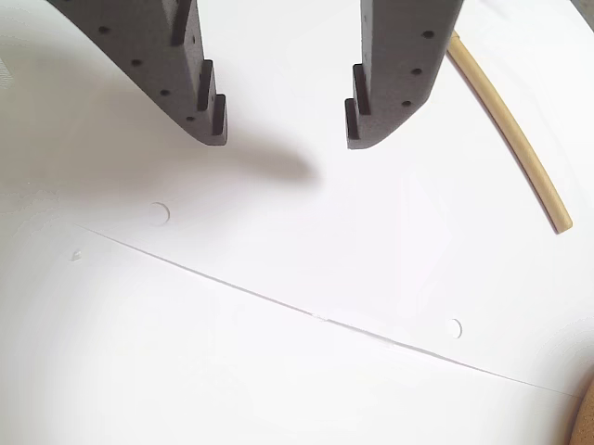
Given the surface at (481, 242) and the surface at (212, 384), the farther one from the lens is the surface at (481, 242).
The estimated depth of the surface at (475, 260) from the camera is fifteen centimetres.
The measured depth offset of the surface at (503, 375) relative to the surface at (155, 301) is three centimetres.
